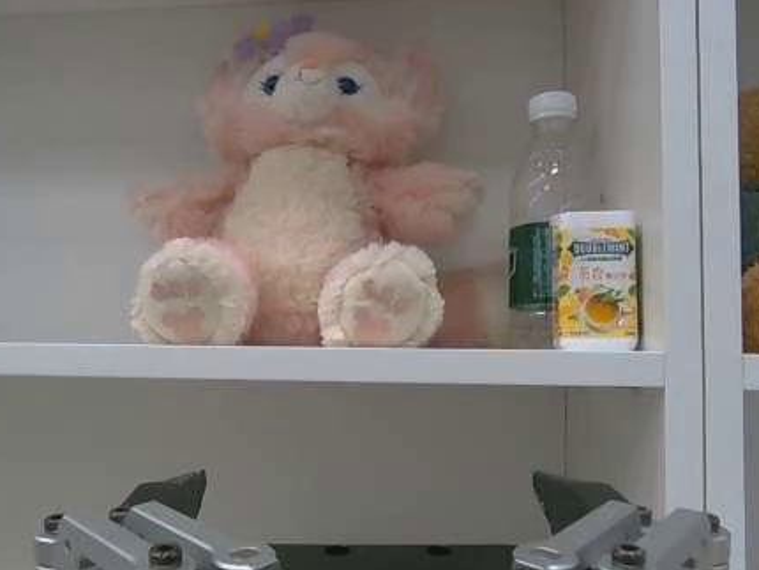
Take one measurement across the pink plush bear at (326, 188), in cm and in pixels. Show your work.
Actual size ≈ 21.8 cm
Endpoints: (173, 187), (478, 190)
Size in the image = sqrt((478 - 173)^2 + (190 - 187)^2) = 305 px
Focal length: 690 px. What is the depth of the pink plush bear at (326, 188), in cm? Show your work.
Depth = focal length * actual size / size in the image = 690 * 21.8 / 305 = 49.3 cm
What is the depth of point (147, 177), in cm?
63.4
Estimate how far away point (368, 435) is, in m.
0.600
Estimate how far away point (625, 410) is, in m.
0.413
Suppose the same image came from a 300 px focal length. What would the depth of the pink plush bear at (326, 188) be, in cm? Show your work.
Depth = focal length * actual size / size in the image = 300 * 21.8 / 305 = 21.4 cm
